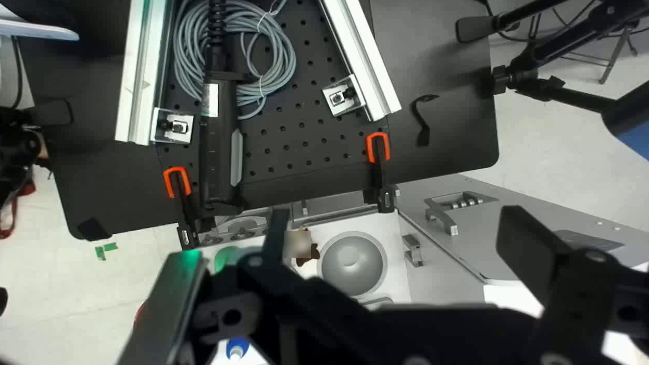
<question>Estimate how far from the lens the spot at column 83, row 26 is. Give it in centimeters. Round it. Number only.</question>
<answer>49</answer>
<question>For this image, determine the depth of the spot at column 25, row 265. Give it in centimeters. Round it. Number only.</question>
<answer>127</answer>
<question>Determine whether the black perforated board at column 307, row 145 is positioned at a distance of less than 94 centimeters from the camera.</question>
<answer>yes</answer>
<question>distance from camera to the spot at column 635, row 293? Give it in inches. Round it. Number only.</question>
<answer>4</answer>
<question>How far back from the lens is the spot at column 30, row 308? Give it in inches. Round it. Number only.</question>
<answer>51</answer>
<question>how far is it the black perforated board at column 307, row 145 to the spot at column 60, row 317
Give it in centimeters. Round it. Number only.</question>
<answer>128</answer>
